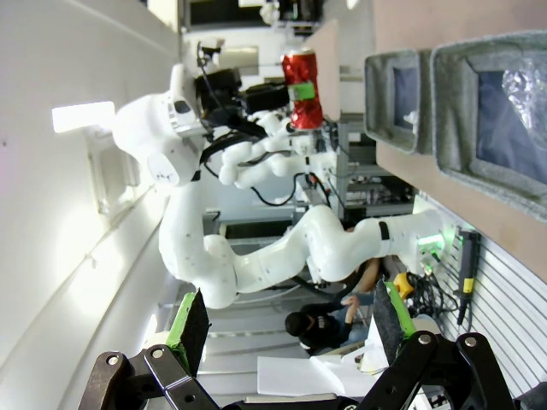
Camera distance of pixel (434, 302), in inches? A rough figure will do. approx. 33 inches
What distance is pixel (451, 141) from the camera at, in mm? approx. 474 millimetres
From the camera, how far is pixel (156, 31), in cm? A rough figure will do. approx. 400 centimetres
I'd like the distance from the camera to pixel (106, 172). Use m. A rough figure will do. approx. 2.53 metres
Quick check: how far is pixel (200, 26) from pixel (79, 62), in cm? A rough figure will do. approx. 385 centimetres
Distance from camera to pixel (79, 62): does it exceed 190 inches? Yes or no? no
